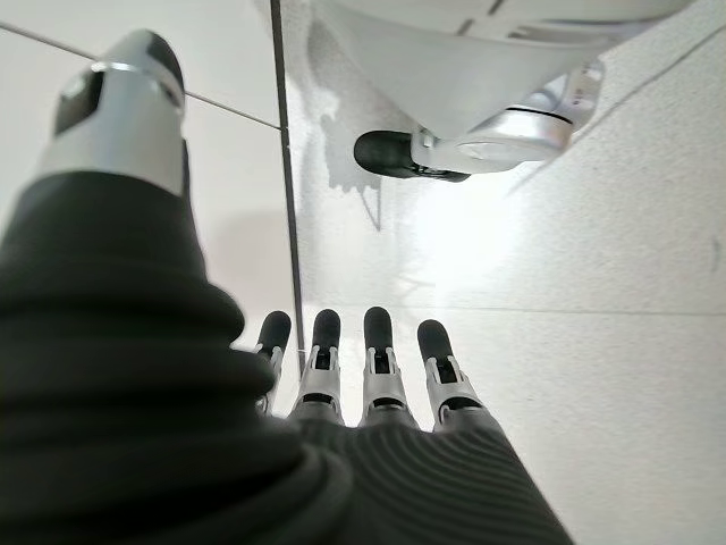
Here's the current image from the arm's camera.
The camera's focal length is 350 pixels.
Q: I want to know how far the spot at 675,452 is from the spot at 311,40. Answer in inches.
A: ~33.4 inches
Q: Could you tell me how far apart the spot at 387,111 and the spot at 703,327 really are? Answer in inches.
A: ~22.2 inches
Q: Looking at this photo, what's the depth of the spot at 253,49? Answer in inches.
A: ~17.0 inches
Q: Tell which is farther away: the spot at 26,130 or the spot at 703,327.
A: The spot at 703,327
Q: Report the point-to-point distance between the spot at 26,130 and the spot at 253,49. Answer in inches.
A: ~12.4 inches
Q: From where this photo was taken, how far away is the spot at 311,40? Answer in inches.
A: ~21.3 inches
Q: distance from camera to the spot at 659,294? Answer in inches.
A: ~21.4 inches
Q: Give me the depth of the spot at 675,452. Answer in inches.
A: ~22.6 inches
